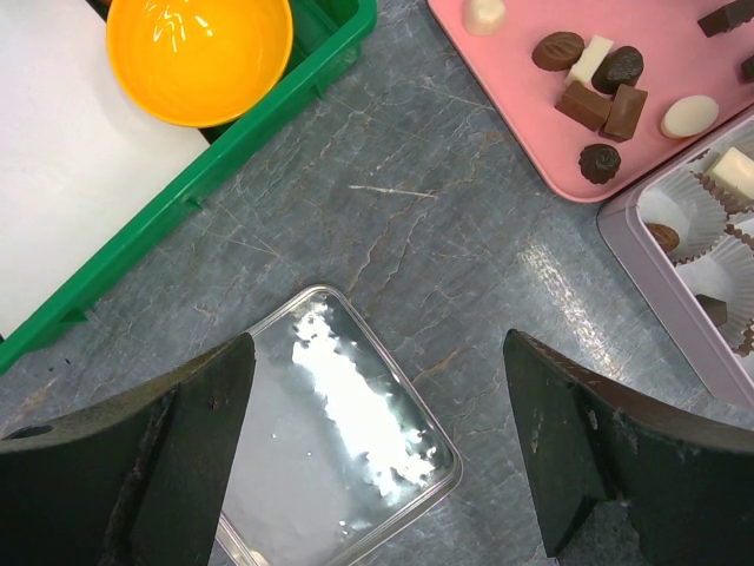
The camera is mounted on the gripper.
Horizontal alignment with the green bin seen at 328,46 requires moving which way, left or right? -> left
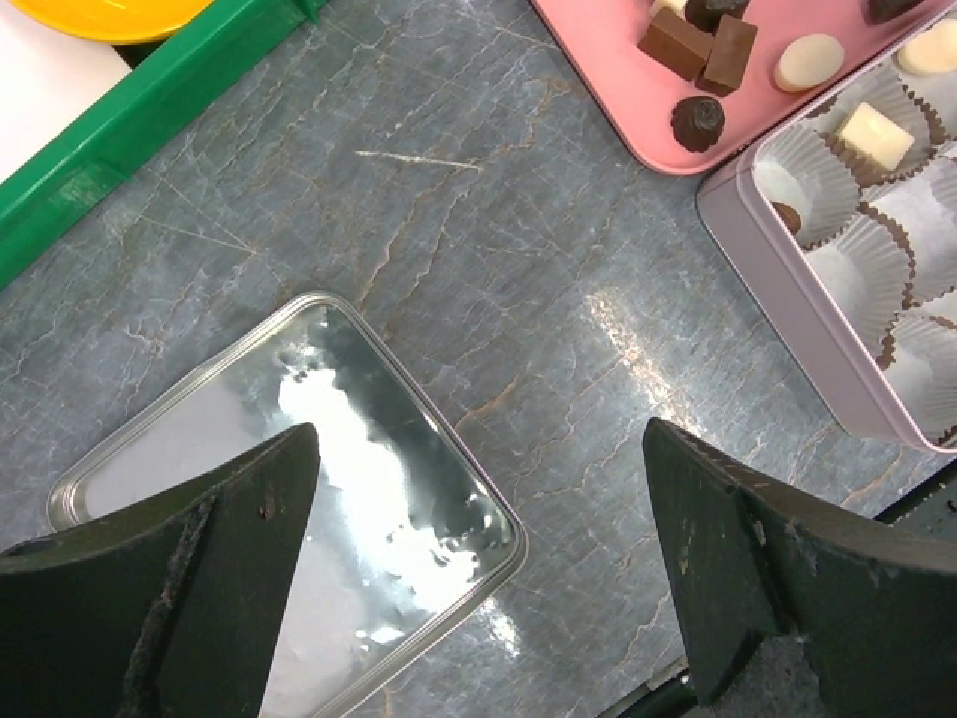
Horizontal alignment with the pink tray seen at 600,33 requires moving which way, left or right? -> right
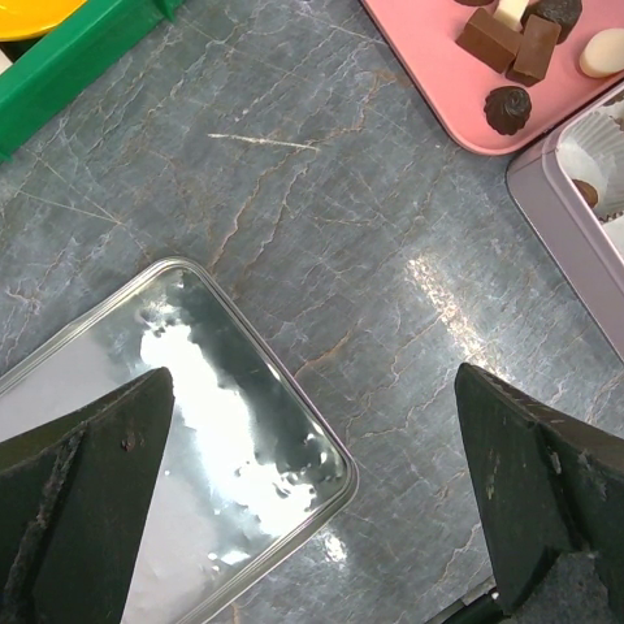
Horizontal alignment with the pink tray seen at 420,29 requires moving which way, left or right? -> right
